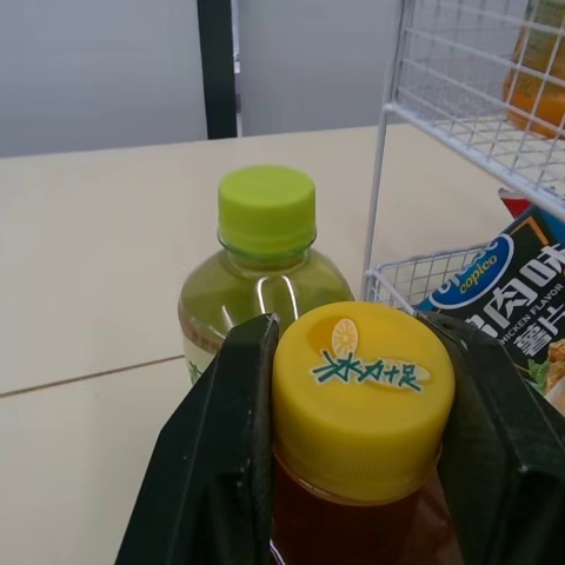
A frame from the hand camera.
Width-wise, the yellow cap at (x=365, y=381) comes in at three centimetres.
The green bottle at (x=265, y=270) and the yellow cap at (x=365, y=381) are six centimetres apart.
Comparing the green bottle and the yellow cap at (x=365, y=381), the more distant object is the green bottle.
